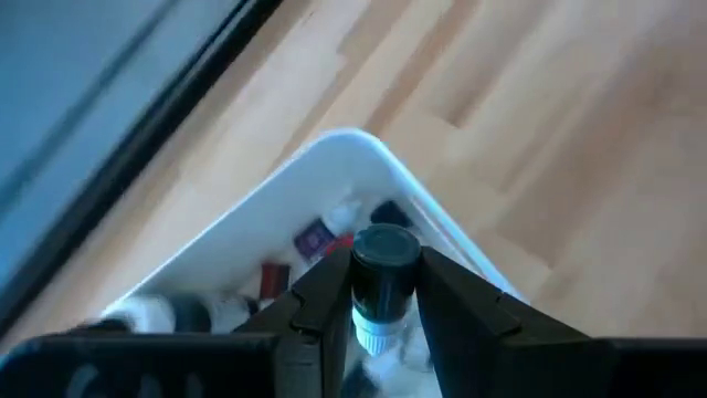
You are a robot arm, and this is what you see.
**Question:** What is the depth value of the white tray near x=333, y=156 (cm)?
**Answer:** 17.2 cm

**Question:** Depth to the point at x=324, y=260, please. Report lengths in cm.
**Answer:** 9.3 cm

**Question:** What distance separates the dark-capped food coloring bottle near x=381, y=278 from the camera (cm)?
**Answer:** 9.0 cm

**Question:** I need to know if the point at x=424, y=59 is closer than 20 cm to the camera. True or false?
**Answer:** False

**Question:** Along the viewing direction, how far away is the point at x=579, y=380 (cm)?
**Answer:** 4.3 cm

**Question:** What's the distance between the dark-capped food coloring bottle near x=381, y=278 and the white tray near x=333, y=156 (cm)?
**Answer:** 9.4 cm

**Question:** If I'm looking through this camera, how far away is the point at x=652, y=242 (cm)?
**Answer:** 19.0 cm

